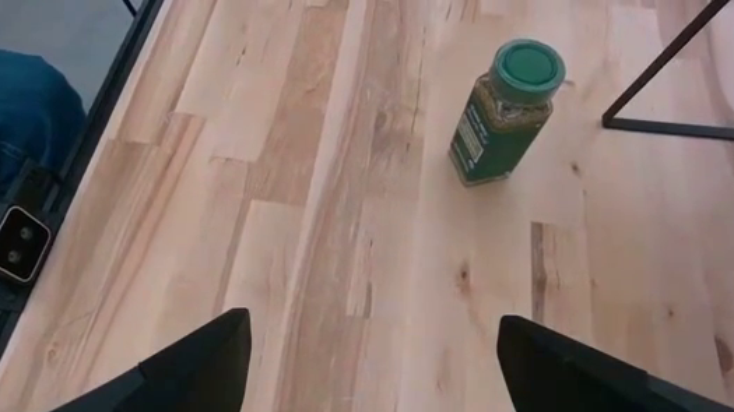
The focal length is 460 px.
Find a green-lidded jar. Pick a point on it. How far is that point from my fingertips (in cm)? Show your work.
Where the fingertips would meet: at (379, 332), depth ≈ 10.9 cm
Green-lidded jar: at (508, 111), depth ≈ 29.6 cm
Forward = object depth - fingertip depth = 29.6 - 10.9 = 18.7 cm
Right of the fingertips ≈ 10.3 cm
Down from the fingertips ≈ -11.3 cm
Distance = √(forward² + right² + down²) = √(18.7² + 10.3² + (-11.3)²) = 24.2 cm
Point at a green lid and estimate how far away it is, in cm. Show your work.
Location: (526, 74)
Edges: (494, 60), (559, 85)
Size in pixels = √((559 - 494)² + (85 - 60)²) = 70 px
True size ≈ 4.2 cm
Depth = focal length · true size / size in pixels = 460 · 4.2 / 70 = 27.6 cm
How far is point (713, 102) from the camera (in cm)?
41.2
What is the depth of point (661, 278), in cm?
34.1
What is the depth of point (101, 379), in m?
0.305
